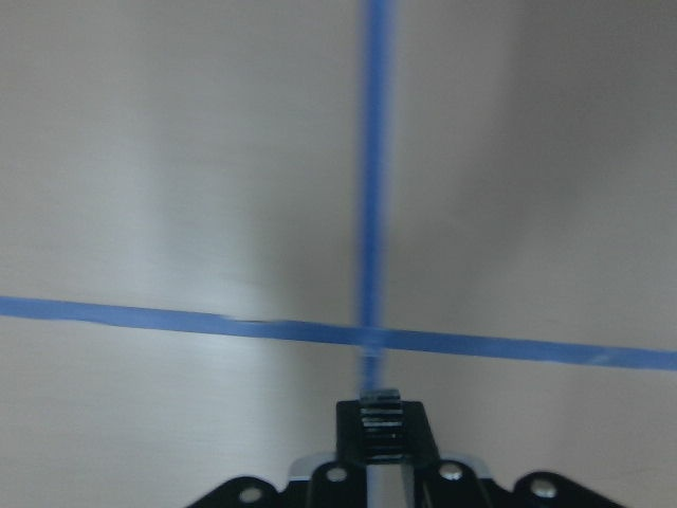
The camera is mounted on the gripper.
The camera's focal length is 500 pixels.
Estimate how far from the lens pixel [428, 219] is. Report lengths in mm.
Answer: 207 mm
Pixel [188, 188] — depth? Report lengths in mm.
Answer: 207 mm
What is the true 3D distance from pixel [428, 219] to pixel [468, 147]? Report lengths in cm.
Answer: 3.3 cm
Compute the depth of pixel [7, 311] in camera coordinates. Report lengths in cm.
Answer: 23.0 cm
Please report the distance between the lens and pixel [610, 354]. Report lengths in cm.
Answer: 22.7 cm
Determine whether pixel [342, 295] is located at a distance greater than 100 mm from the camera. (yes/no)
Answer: yes
